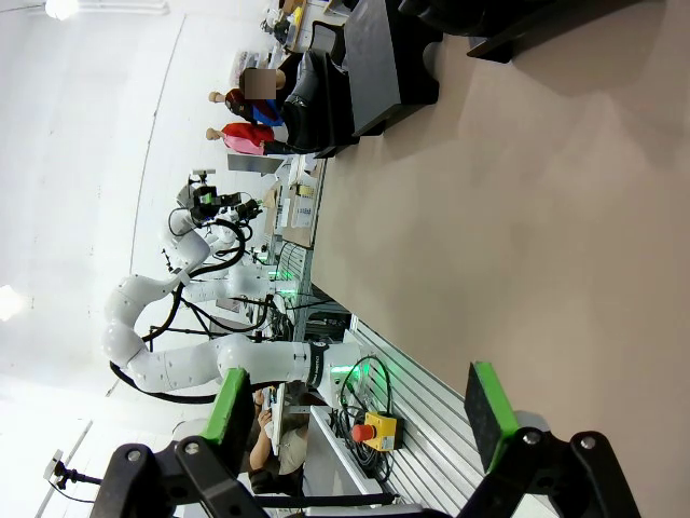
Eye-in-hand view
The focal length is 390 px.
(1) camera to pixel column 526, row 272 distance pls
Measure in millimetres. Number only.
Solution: 345
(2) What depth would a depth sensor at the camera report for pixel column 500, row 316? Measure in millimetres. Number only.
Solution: 374
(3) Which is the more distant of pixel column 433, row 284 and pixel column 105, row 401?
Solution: pixel column 105, row 401
